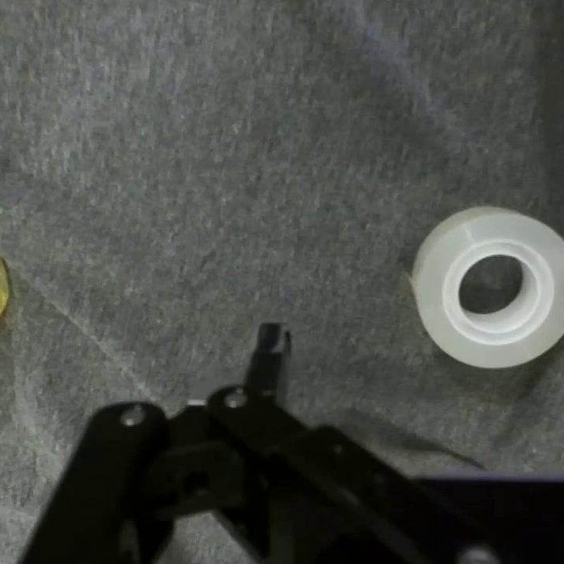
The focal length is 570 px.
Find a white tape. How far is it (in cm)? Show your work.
Location: (498, 343)
Endpoints: (469, 365), (519, 213)
Size in the image = sqrt((519 - 469)^2 + (365 - 213)^2) = 160 px
Actual size ≈ 5.6 cm
Depth = focal length * actual size / size in the image = 570 * 5.6 / 160 = 19.9 cm
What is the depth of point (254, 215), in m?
0.208
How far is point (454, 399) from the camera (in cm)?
22.2
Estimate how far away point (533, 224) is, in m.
0.195
